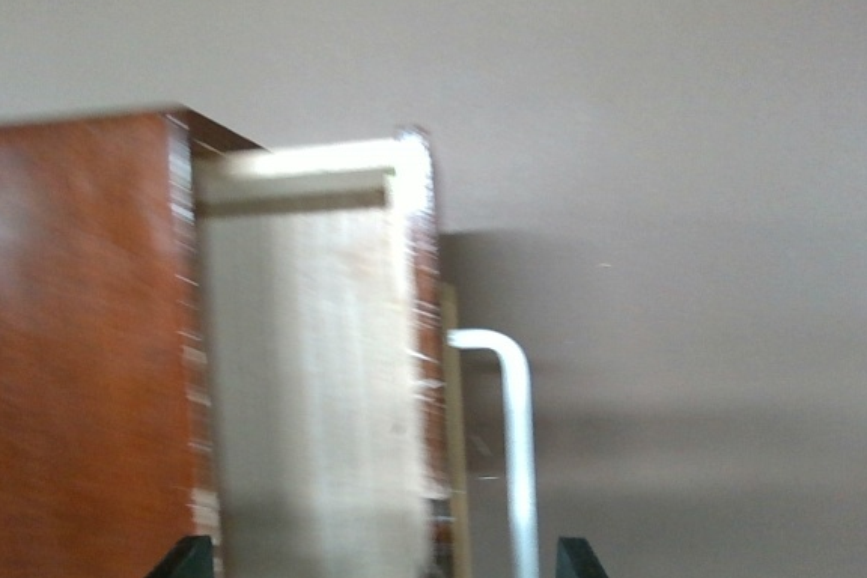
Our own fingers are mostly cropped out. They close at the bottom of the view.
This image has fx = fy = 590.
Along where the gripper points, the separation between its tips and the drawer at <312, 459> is 95 millimeters.
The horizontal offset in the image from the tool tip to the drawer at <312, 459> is 39 millimeters to the left.
